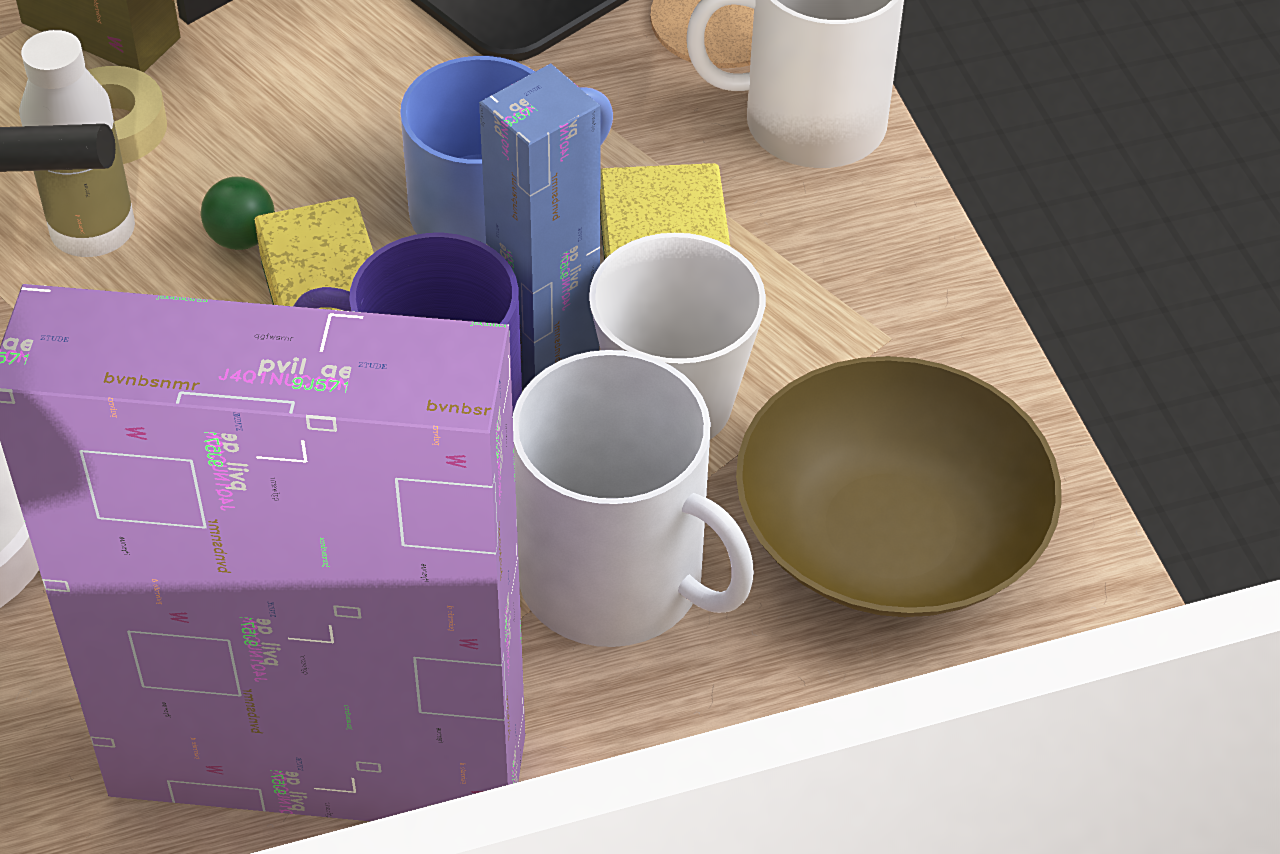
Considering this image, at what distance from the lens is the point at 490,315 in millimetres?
1211

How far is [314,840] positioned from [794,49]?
0.638 metres

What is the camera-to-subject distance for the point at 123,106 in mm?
1375

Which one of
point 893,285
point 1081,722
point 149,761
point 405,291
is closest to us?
point 1081,722

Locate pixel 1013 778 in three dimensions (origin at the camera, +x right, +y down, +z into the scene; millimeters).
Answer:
(137, 129, 874)

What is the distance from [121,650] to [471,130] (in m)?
0.447

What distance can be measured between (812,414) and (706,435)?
13.7 centimetres

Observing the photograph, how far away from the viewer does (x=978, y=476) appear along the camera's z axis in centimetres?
120.4

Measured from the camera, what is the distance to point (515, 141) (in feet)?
3.634

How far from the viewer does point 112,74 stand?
1368 millimetres

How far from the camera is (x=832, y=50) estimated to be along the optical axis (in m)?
1.288

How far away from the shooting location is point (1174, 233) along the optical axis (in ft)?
8.189

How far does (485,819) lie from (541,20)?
28.46 inches

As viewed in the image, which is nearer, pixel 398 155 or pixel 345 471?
pixel 345 471

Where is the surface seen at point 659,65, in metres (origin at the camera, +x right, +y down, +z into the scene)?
(0.012, -0.213, 1.409)

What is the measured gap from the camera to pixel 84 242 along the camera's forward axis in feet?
4.247

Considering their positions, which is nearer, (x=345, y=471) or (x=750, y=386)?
(x=345, y=471)
